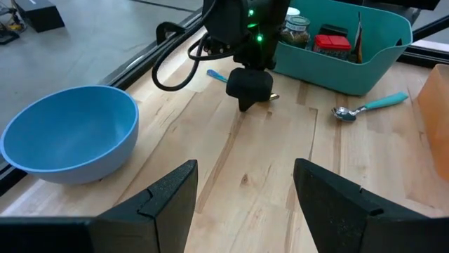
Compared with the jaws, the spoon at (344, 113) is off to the right.
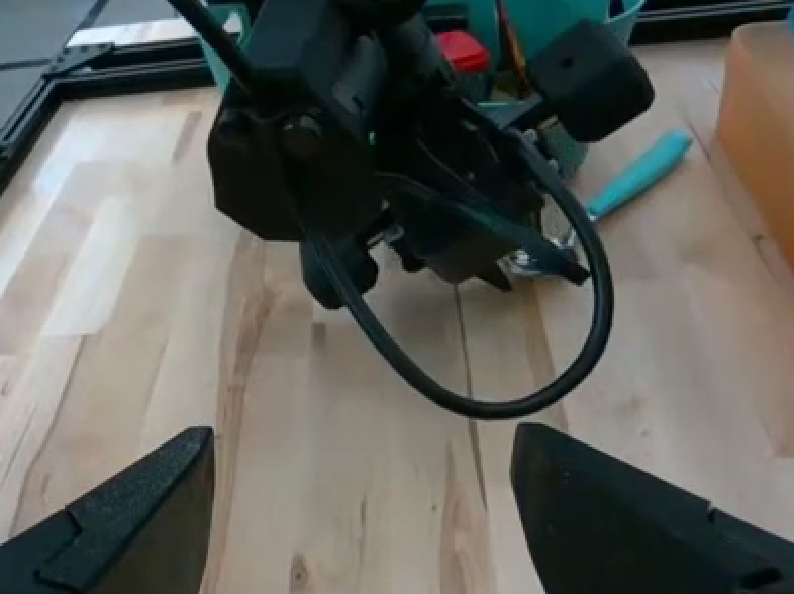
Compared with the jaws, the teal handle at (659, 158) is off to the right.
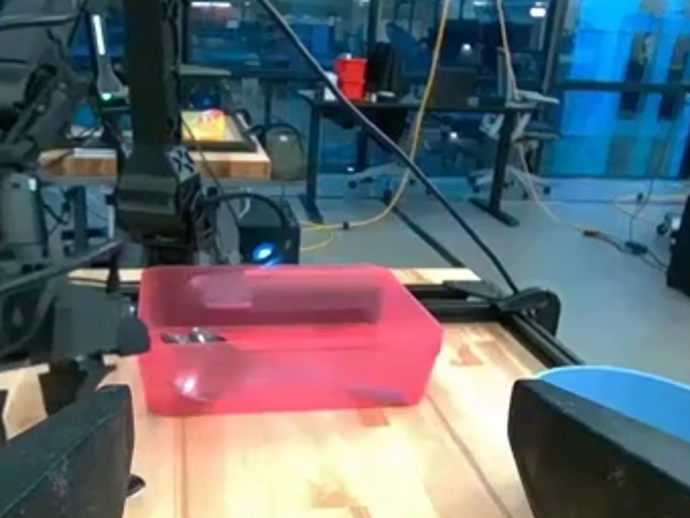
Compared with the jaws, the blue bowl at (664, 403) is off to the right.
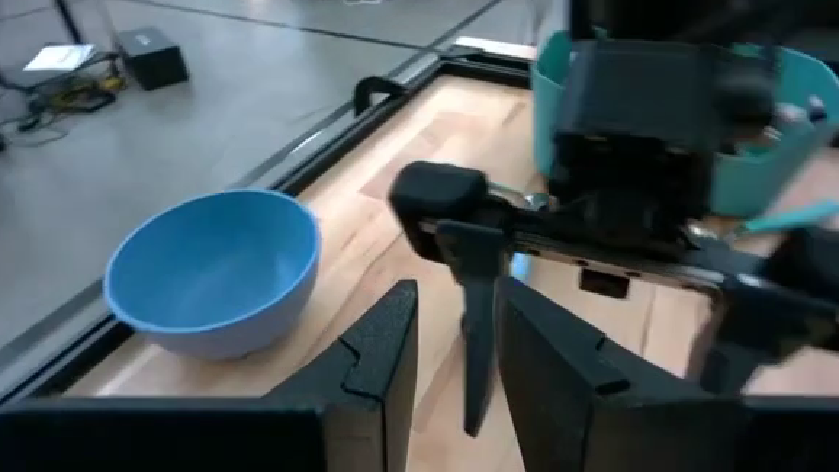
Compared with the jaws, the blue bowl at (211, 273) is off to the left.
